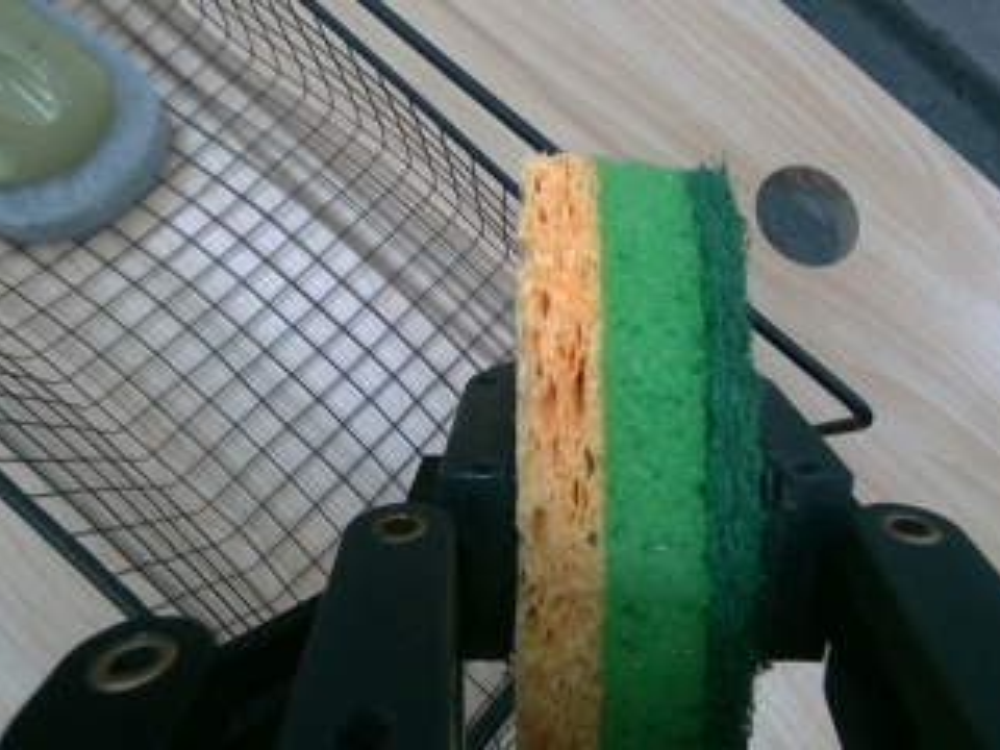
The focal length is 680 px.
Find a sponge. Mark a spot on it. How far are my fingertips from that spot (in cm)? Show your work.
Where the fingertips would meet: pixel (612, 414), depth ~ 11.2 cm
Sponge: pixel (639, 460), depth ~ 7.1 cm
Forward = object depth - fingertip depth = 7.1 - 11.2 = -4.1 cm
Right of the fingertips ~ 0.0 cm
Down from the fingertips ~ 0.2 cm
Total distance = sqrt(forward**2 + right**2 + down**2) = sqrt((-4.1)**2 + 0.0**2 + 0.2**2) = 4.1 cm
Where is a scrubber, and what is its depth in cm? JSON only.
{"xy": [32, 120], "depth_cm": 21.6}
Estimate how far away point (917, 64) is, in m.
1.095
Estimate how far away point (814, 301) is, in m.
0.292
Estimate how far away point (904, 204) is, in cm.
31.3
